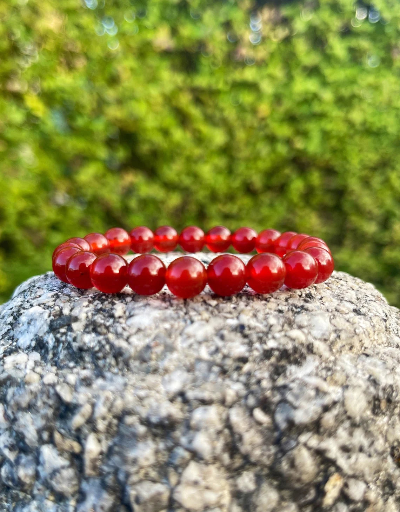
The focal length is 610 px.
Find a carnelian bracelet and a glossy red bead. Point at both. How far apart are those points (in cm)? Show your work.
Carnelian bracelet: pixel (189, 271), depth ≈ 12.6 cm
Glossy red bead: pixel (186, 277), depth ≈ 12.6 cm
Offset in the image plane ≈ 0.1 cm
Depth offset = 12.6 - 12.6 = 0.0 cm
Straight-line distance = √(offset in the image plane² + depth offset²) = √(0.1² + 0.0²) = 0.1 cm
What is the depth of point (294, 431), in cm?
11.2
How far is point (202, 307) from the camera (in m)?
0.127
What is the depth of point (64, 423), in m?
0.115
